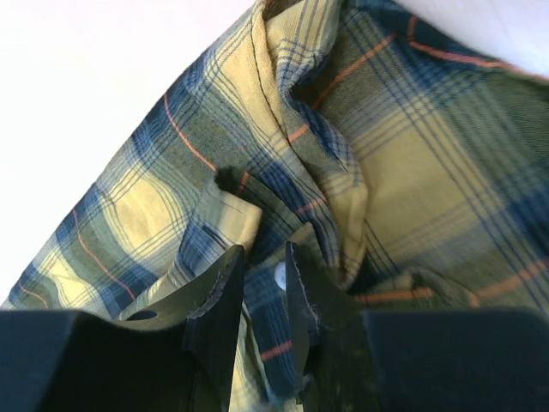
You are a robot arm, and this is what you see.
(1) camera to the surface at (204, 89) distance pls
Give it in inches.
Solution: Approximately 6.9 inches.
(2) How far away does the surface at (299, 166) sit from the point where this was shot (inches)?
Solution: I'd say 5.9 inches.
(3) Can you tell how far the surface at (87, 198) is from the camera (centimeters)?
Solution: Looks like 24.4 centimeters.
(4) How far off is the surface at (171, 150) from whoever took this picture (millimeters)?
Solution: Approximately 199 millimeters.
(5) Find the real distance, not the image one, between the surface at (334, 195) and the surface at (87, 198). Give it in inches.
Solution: I'd say 7.4 inches.
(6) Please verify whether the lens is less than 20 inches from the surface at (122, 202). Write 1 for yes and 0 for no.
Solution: 1
